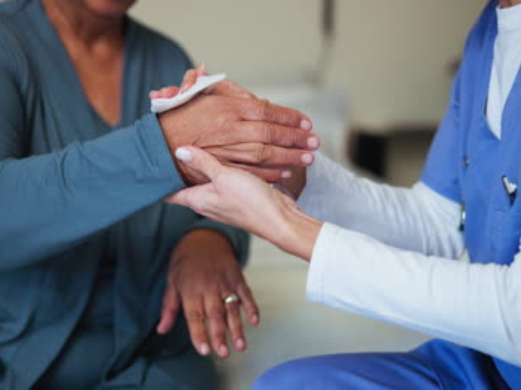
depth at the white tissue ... 97.6 centimeters
